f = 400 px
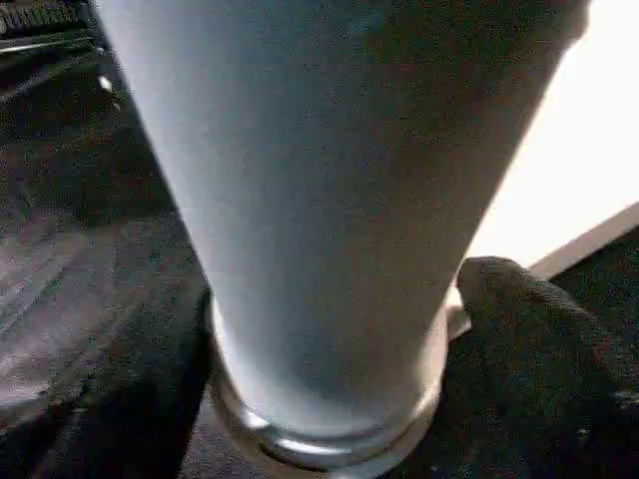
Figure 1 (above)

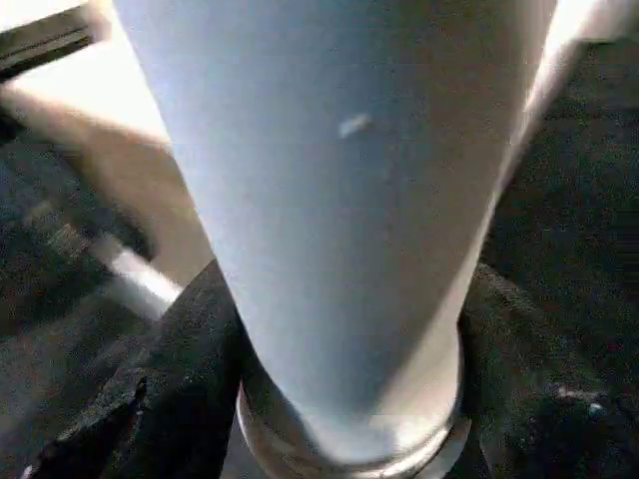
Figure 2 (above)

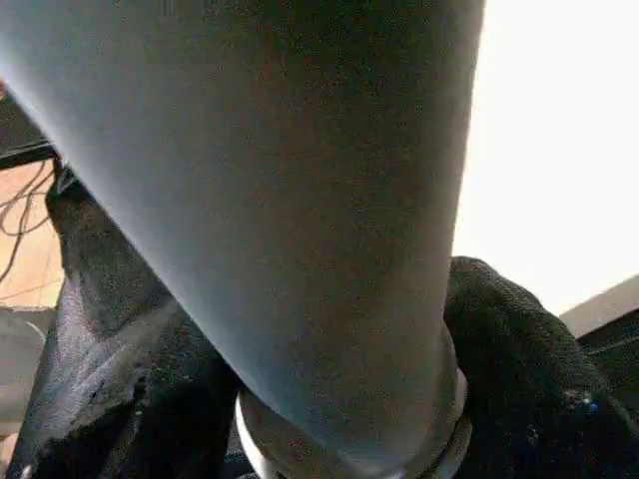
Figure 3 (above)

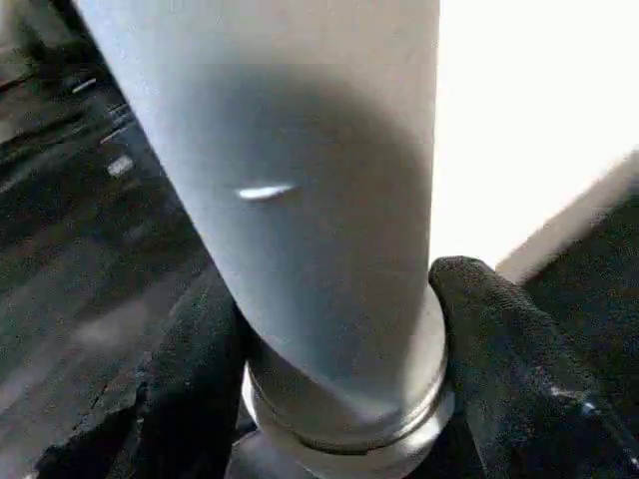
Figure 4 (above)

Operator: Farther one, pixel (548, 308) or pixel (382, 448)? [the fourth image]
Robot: Pixel (548, 308), I'd say.
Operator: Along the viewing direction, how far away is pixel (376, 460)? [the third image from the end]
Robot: 8.2 centimetres.
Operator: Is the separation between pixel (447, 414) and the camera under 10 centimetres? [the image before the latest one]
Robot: yes
